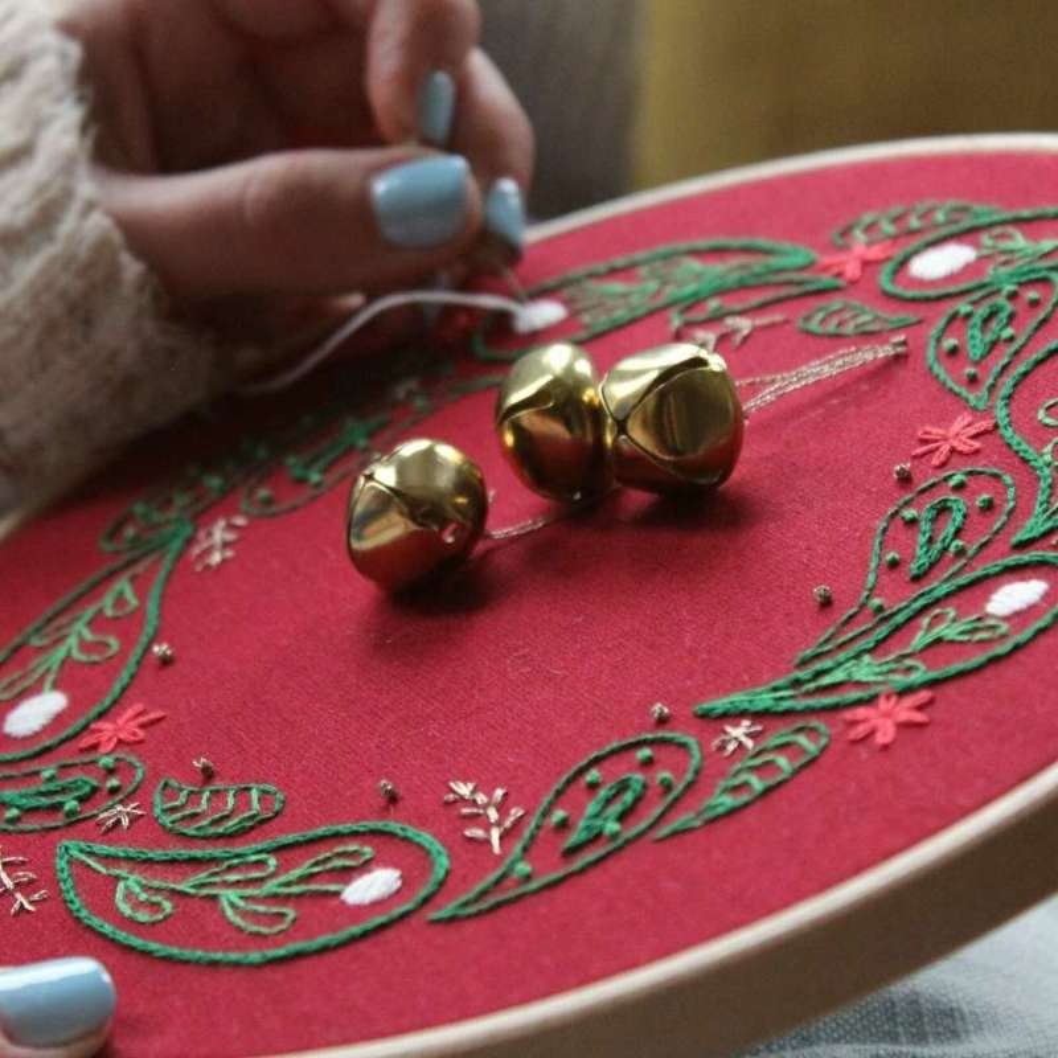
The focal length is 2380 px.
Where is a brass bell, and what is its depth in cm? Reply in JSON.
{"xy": [554, 423], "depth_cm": 30.3}
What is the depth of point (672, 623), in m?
0.284
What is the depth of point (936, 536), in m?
0.281
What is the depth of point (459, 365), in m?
0.365
